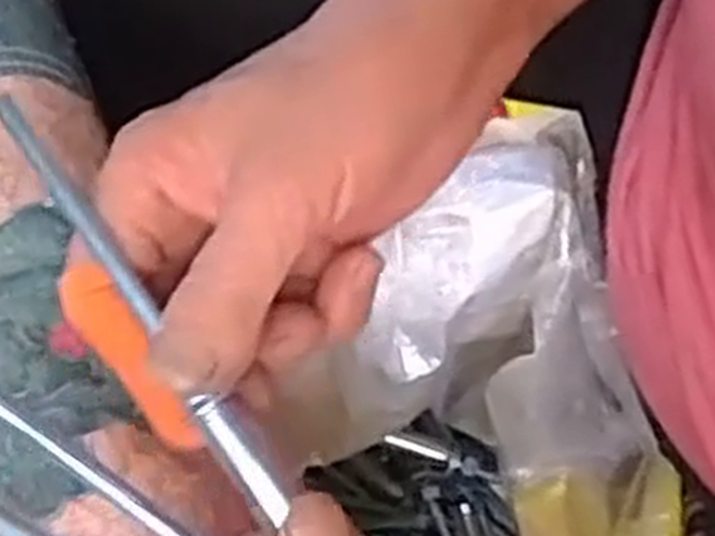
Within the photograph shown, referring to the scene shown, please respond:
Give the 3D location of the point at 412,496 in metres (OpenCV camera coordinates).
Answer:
(0.024, 0.107, 0.554)

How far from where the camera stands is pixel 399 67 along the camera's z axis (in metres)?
0.280

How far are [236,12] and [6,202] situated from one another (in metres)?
0.210

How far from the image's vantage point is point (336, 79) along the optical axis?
27.6cm

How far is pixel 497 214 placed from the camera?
433 millimetres

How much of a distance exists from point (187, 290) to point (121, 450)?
67 millimetres

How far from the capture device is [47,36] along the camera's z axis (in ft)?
1.373

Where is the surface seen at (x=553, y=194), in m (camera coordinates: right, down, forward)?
(0.066, -0.025, 0.428)

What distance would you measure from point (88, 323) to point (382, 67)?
98 mm

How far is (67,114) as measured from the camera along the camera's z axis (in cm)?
39.2

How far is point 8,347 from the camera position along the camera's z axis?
1.087 ft

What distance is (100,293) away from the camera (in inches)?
11.51

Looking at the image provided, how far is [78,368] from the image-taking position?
0.329 metres

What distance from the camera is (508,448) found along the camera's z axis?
0.460 meters

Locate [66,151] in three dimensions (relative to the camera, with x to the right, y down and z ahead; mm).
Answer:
(-98, -40, 381)

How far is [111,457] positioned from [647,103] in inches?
8.04

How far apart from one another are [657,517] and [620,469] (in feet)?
0.120
